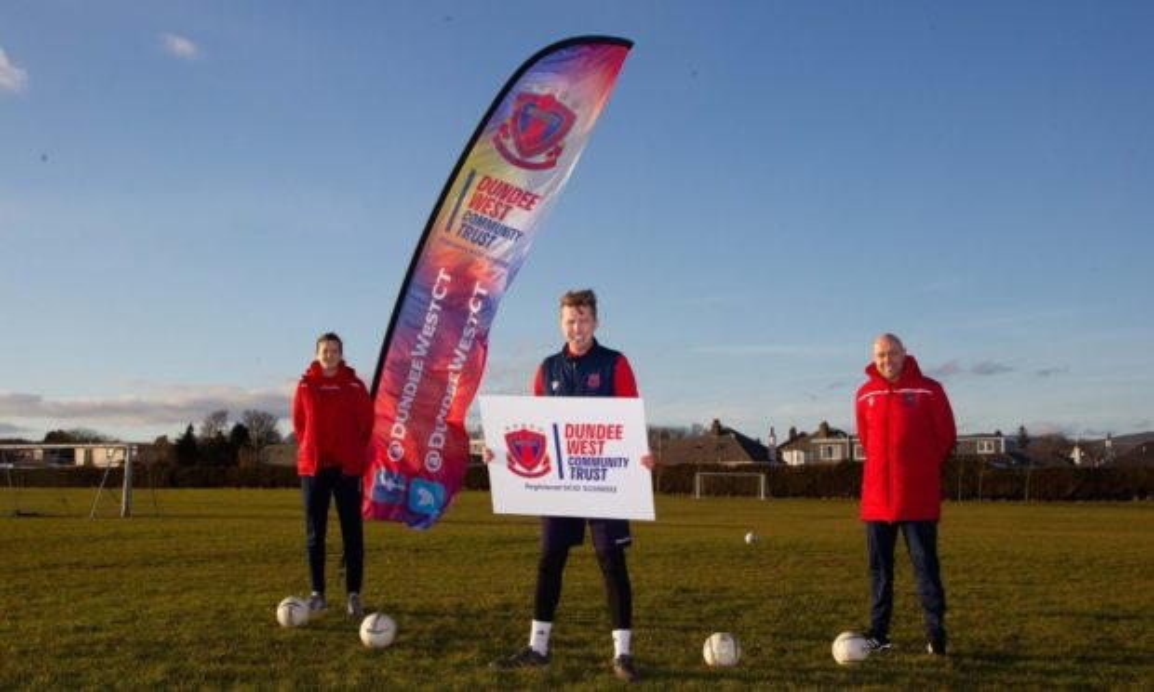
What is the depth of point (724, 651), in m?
7.20
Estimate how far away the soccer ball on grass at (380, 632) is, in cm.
775.8
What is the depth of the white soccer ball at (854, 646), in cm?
737.9
